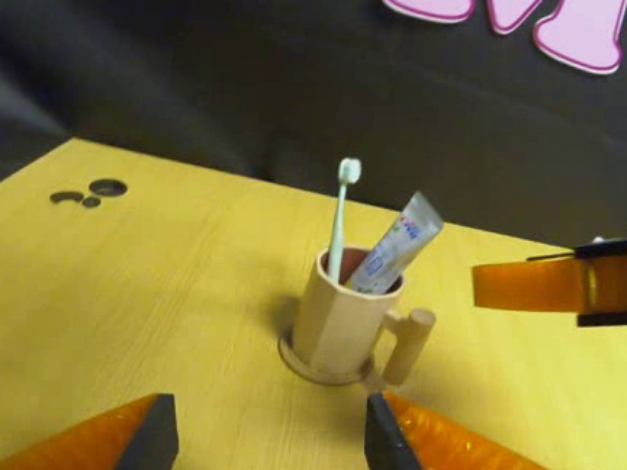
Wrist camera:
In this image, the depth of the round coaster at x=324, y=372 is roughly 0.393 m.
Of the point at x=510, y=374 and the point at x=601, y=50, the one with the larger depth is the point at x=601, y=50.
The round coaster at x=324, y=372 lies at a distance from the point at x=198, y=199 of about 0.360 m.
